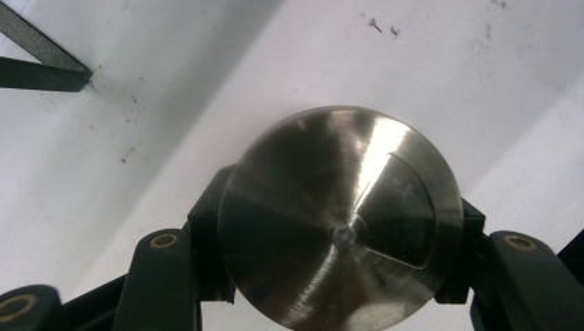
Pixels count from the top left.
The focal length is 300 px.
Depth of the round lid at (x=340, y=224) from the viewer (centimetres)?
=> It's about 7.0 centimetres away.
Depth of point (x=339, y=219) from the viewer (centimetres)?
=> It's about 7.0 centimetres away.
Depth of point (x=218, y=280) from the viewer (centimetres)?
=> It's about 7.9 centimetres away.
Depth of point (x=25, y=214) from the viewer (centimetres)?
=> It's about 18.2 centimetres away.
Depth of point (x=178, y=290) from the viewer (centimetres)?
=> It's about 5.6 centimetres away.
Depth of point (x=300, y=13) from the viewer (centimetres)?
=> It's about 16.1 centimetres away.
